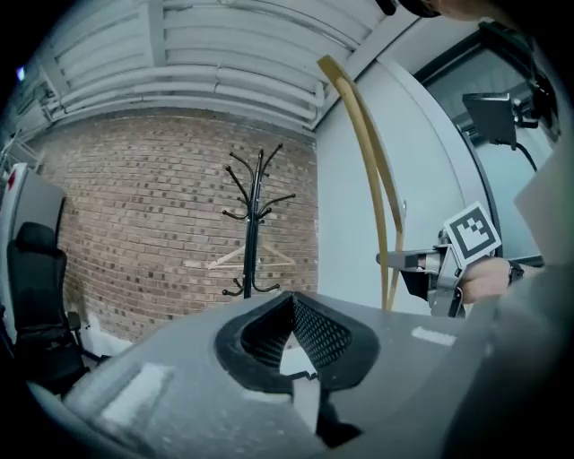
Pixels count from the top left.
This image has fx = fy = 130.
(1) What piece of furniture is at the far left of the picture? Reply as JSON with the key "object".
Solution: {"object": "office chair"}
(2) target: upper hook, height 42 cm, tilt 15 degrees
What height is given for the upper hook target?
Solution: The height given for the upper hook is 42 cm.
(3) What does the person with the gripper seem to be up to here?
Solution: Handling a curved, wooden-looking item
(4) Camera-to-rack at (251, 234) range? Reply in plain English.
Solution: It's 22.4 inches away.
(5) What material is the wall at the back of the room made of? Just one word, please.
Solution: Brick
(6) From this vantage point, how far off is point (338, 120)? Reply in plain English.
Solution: Roughly 40.8 inches from the viewpoint.
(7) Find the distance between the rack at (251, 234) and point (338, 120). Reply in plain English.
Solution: About 51.5 inches apart.
